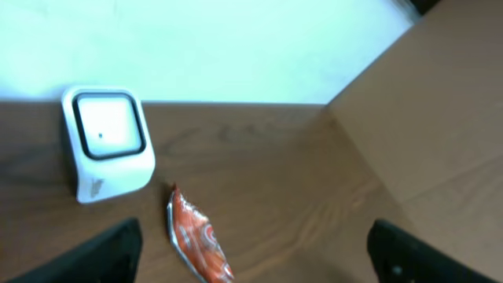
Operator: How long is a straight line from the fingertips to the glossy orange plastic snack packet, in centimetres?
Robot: Approx. 26.5 cm.
